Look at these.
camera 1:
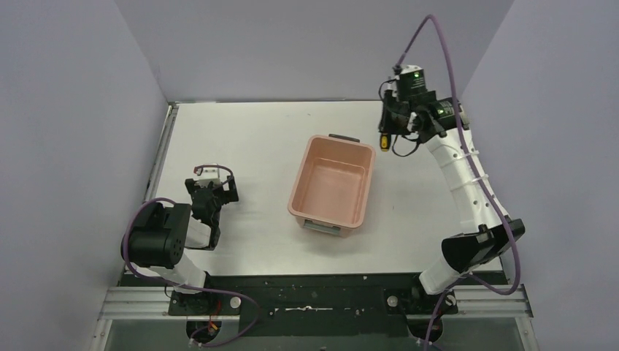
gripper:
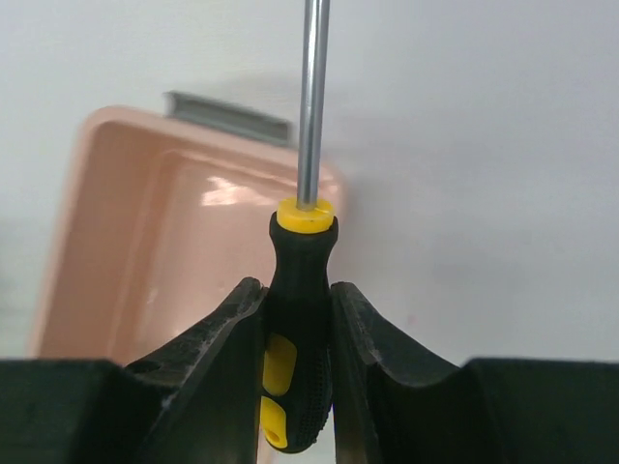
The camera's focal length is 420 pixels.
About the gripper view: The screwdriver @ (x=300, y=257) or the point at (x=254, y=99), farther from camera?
the point at (x=254, y=99)
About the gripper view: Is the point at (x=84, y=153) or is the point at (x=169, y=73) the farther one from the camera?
the point at (x=169, y=73)
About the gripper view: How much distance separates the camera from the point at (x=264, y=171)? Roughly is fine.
around 16 inches
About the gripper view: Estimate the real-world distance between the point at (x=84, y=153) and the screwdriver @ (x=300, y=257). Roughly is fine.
around 11 inches
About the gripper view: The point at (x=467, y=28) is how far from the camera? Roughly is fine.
around 17 inches
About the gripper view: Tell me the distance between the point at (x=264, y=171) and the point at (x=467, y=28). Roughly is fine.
around 10 inches
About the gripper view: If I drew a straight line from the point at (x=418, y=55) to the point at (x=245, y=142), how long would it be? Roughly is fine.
around 9 inches
